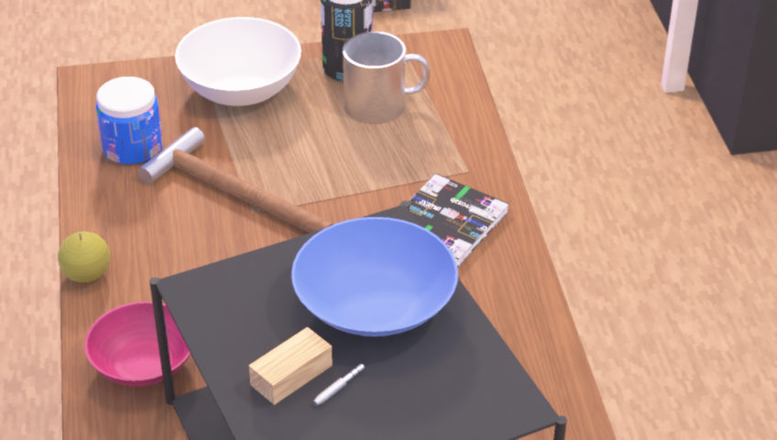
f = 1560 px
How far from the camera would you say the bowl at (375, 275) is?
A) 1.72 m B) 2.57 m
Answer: A
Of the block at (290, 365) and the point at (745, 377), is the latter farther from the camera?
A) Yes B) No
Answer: A
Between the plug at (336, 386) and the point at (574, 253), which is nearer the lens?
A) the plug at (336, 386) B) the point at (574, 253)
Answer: A
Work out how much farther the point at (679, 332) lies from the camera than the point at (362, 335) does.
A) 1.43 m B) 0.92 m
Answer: A
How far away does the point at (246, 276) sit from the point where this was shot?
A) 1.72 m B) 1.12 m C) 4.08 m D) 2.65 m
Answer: A
